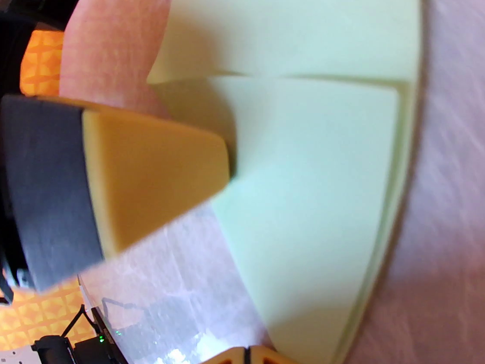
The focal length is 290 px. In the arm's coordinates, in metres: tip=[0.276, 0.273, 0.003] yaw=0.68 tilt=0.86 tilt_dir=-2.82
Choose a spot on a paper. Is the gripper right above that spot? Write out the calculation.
Paper: at (316, 175)
Where the gripper would land: (253, 346)
Offset right in the picture ~ 0.022 m
Offset up in the picture ~ 0.061 m
Picture right, in the arm's axes = (cos(yaw), sin(yaw)) = (cos(0.68), sin(0.68)) = (0.778, 0.629)
Picture up, in the arm's axes = (-sin(yaw), cos(yaw)) = (-0.629, 0.778)
Move = offset right * picture right + offset up * picture up = 0.022 * (0.778, 0.629) + 0.061 * (-0.629, 0.778) = (-0.021, 0.061) m
Goal = tip + move = (0.276, 0.273) + (-0.021, 0.061) = (0.255, 0.334) m
Distance to move = sqrt((-0.021)**2 + 0.061**2) = 0.065 m
Lined up (within 0.02 m)? 0.065 >= 0.02, so no
